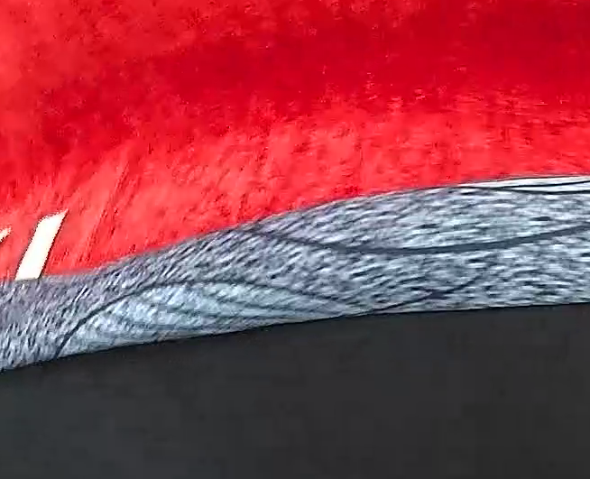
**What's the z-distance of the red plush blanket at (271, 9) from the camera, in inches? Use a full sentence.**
Relative to the camera, the red plush blanket at (271, 9) sits at a depth of 5.8 inches.

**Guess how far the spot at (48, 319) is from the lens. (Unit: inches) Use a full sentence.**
The distance between the lens and the spot at (48, 319) is 6.5 inches.

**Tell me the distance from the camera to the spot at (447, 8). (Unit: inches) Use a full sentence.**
The spot at (447, 8) appears at a camera distance of 5.6 inches.

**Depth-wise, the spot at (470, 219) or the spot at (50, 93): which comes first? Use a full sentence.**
Weighing the spot at (470, 219) against the spot at (50, 93) for camera distance, the nearer is the spot at (470, 219).

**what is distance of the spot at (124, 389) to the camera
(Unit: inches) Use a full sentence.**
Measured from the camera, the spot at (124, 389) is 6.0 inches away.

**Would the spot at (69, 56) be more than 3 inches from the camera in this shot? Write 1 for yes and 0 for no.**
1

